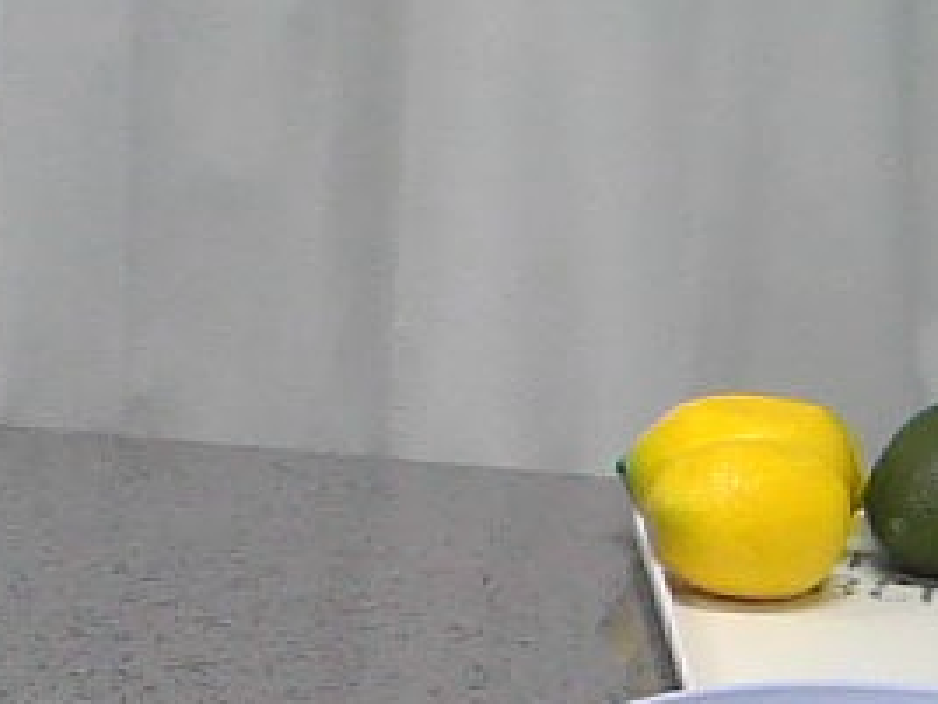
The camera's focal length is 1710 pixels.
Q: If you stood beside the camera facing the same way as the lens, which side is the lemon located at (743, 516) on, right or left?
A: right
Q: Which half of the frame is the worse place to drop a tool that must not touch the lemon, left or right?
A: right
